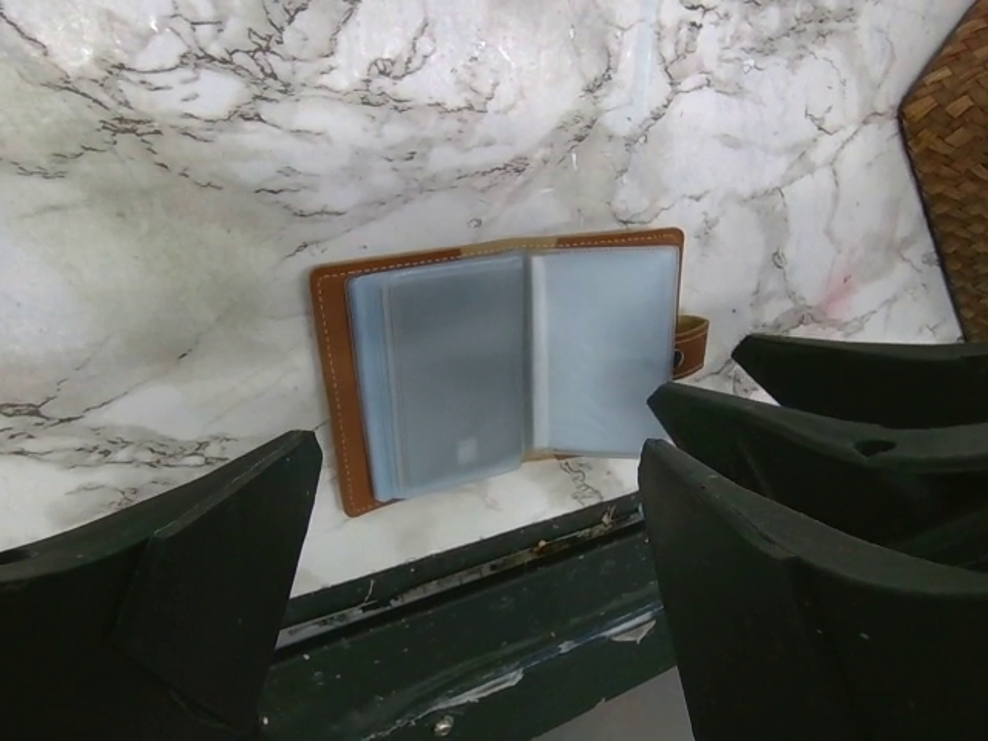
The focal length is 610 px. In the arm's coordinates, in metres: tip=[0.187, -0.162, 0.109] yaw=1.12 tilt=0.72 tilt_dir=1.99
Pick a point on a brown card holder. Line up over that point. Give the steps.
Brown card holder: at (328, 281)
Going straight down, the gripper lands at: (358, 355)
Error right in the picture ≈ -0.008 m
Error up in the picture ≈ 0.028 m
Picture right, in the arm's axes = (cos(yaw), sin(yaw)) = (cos(1.12), sin(1.12)) = (0.436, 0.900)
Picture up, in the arm's axes = (-sin(yaw), cos(yaw)) = (-0.900, 0.436)
Move = error right × picture right + error up × picture up = -0.008 × (0.436, 0.900) + 0.028 × (-0.900, 0.436) = (-0.029, 0.005) m
Target = tip + move = (0.187, -0.162) + (-0.029, 0.005) = (0.158, -0.157) m
Length of the move = √((-0.029)² + 0.005²) = 0.029 m
Lined up before the move (within 0.02 m)? 0.029 ≥ 0.02, so no
